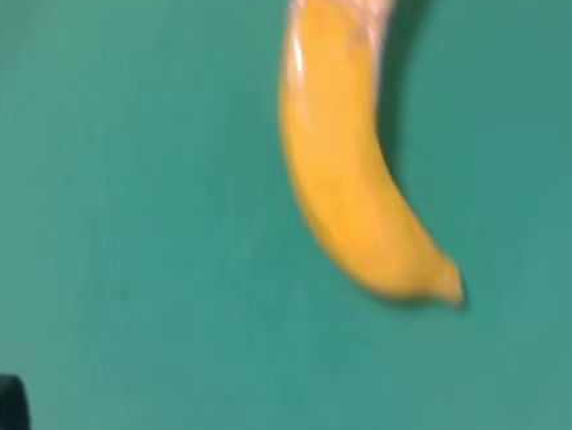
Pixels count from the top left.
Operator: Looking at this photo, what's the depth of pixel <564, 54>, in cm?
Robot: ~29 centimetres.
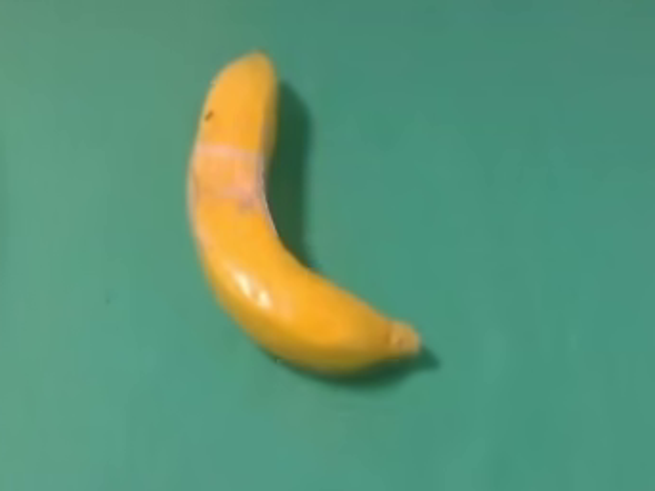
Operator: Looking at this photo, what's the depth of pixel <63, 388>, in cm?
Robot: ~45 centimetres.
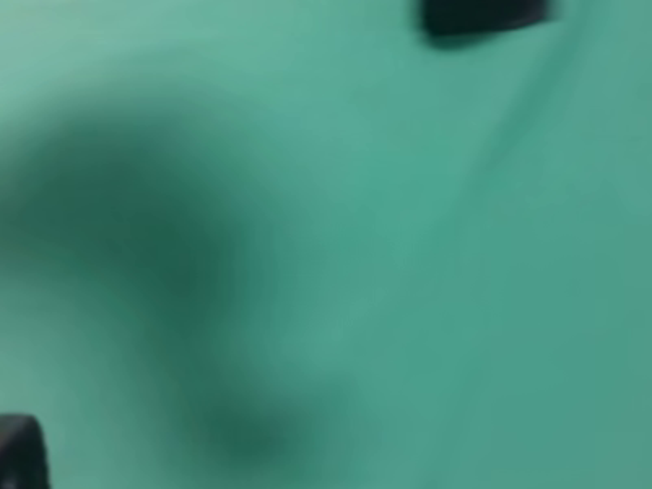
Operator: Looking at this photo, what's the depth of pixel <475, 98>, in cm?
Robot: ~48 centimetres.
